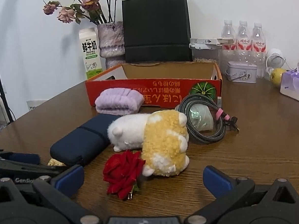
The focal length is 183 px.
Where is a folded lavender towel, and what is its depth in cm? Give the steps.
Position in the image: (119, 102)
Endpoints: (95, 99), (142, 103)
Span in the image = √((142 − 95)² + (103 − 99)²) = 47 px
Real span ≈ 10.5 cm
Depth = focal length × real span / span in the image = 183 × 10.5 / 47 = 40.9 cm
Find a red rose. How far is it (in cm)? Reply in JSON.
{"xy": [124, 173], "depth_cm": 19.1}
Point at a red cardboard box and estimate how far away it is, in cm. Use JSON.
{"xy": [153, 92], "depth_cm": 39.7}
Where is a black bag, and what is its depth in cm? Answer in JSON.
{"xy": [156, 28], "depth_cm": 60.6}
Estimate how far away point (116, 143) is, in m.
0.271
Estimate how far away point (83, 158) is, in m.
0.249
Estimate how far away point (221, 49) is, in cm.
58.4
